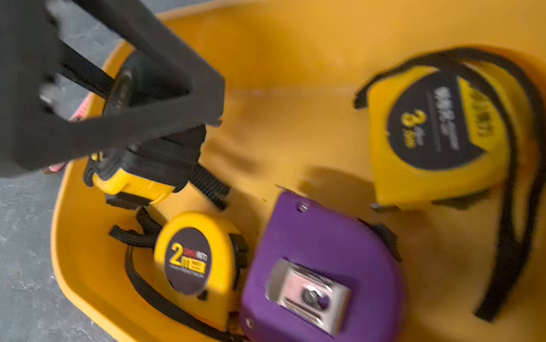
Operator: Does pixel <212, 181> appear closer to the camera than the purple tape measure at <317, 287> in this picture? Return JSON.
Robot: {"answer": false}
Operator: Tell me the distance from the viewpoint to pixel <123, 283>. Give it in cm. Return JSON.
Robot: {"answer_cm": 20.7}
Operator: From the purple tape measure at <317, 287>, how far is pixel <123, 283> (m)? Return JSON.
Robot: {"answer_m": 0.130}
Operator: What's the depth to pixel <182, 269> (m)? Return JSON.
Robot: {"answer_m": 0.194}
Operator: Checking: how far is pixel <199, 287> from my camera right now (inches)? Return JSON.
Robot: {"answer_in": 7.3}
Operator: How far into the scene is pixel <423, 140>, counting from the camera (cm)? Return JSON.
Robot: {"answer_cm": 16.2}
